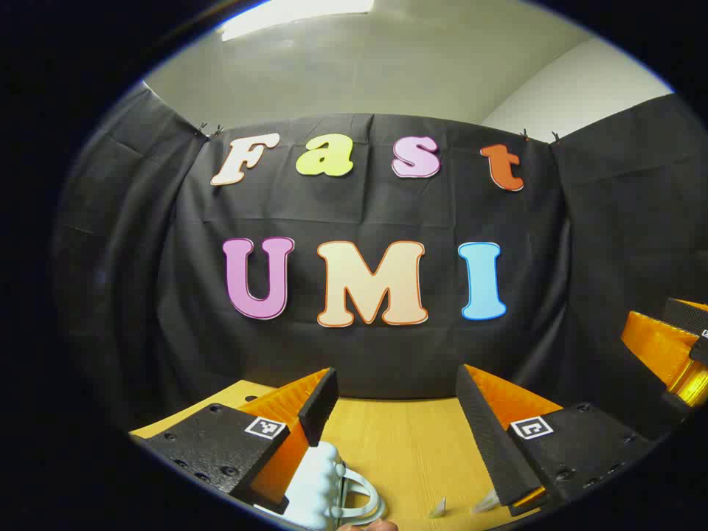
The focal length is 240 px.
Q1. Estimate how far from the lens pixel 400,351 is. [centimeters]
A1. Roughly 68.4 cm from the viewpoint.

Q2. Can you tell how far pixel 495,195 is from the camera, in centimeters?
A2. About 71.3 cm.

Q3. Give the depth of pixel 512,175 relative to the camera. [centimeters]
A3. I'd say 72.4 cm.

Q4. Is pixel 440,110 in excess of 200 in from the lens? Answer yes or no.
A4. no

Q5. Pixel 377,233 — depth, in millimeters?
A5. I'd estimate 746 mm.

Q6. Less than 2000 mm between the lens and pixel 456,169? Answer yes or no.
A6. yes

